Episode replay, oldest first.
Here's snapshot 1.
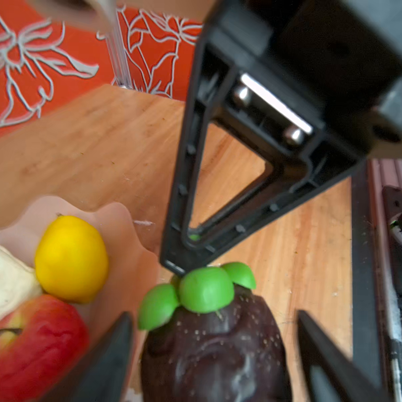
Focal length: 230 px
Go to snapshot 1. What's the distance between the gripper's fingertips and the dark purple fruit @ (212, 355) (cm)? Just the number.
2.3
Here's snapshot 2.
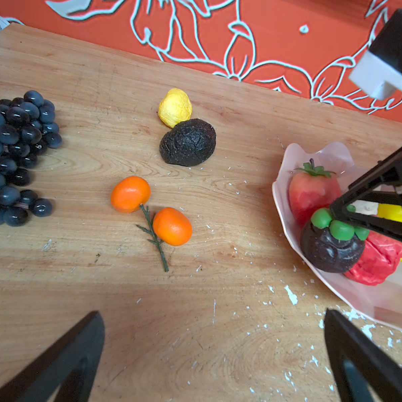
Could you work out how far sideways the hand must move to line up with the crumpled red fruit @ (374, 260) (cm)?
right 17.5
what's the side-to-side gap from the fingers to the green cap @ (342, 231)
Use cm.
right 12.4
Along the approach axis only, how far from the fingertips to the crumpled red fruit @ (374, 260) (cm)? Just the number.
12.3
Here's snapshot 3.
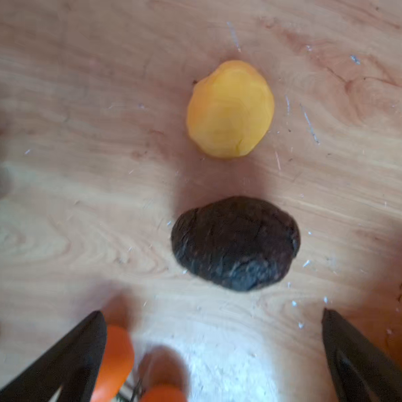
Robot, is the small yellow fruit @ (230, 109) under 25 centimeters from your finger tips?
Yes
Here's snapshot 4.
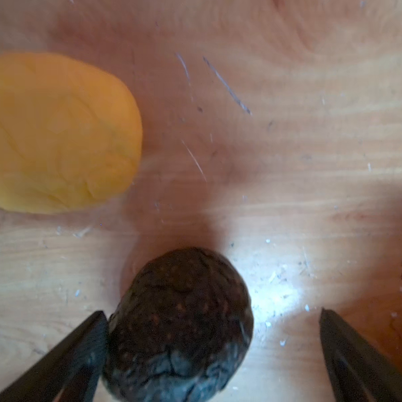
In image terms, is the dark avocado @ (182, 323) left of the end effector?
Yes
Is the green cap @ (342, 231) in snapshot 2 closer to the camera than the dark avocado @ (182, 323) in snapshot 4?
No
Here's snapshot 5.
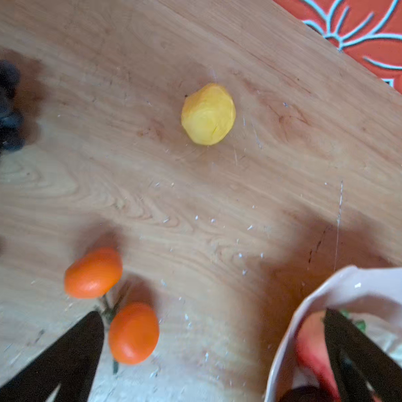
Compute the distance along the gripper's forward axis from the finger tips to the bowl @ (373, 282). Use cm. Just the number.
11.3
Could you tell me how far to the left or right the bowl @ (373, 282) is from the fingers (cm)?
right 17.5
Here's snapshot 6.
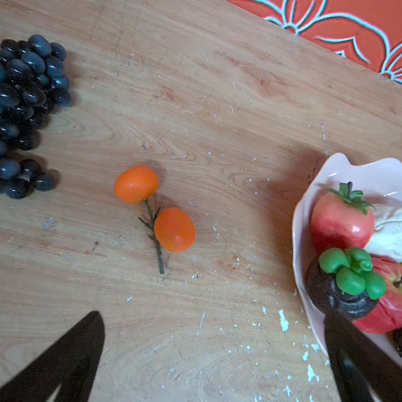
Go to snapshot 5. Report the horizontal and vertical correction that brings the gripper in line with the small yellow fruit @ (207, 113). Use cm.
left 0.2, up 5.5
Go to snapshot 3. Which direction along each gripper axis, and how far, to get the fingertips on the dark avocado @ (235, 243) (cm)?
right 1.4, up 0.9, forward 3.8
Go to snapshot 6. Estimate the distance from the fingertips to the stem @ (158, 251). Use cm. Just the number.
15.1
